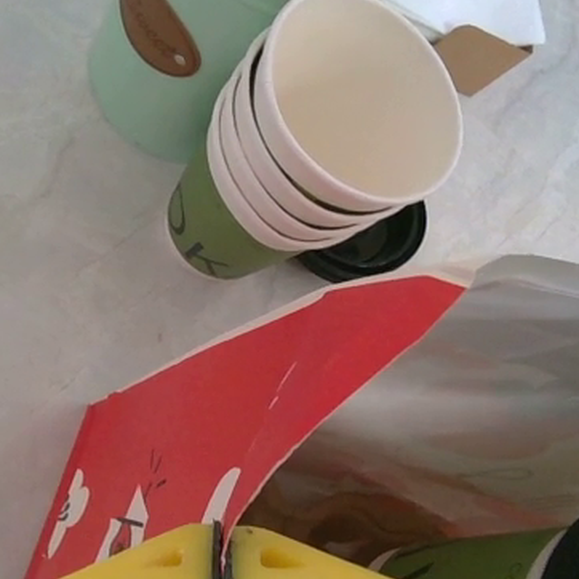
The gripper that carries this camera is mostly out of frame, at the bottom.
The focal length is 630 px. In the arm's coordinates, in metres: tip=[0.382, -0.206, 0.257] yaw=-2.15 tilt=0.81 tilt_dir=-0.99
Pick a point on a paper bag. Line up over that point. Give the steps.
Paper bag: at (349, 379)
Where the gripper would land: (32, 516)
Error right in the image ≈ 0.014 m
Error up in the image ≈ 0.026 m
Image right, in the arm's axes = (cos(yaw), sin(yaw)) = (cos(-2.15), sin(-2.15)) = (-0.547, -0.837)
Image up, in the arm's axes = (-sin(yaw), cos(yaw)) = (0.837, -0.547)
Move = error right * image right + error up * image up = 0.014 * (-0.547, -0.837) + 0.026 * (0.837, -0.547) = (0.014, -0.026) m
New position = tip + move = (0.382, -0.206) + (0.014, -0.026) = (0.396, -0.232) m
Distance to move = sqrt(0.014^2 + (-0.026)^2) = 0.030 m
Already lined up (within 0.02 m)? 0.030 >= 0.02, so no
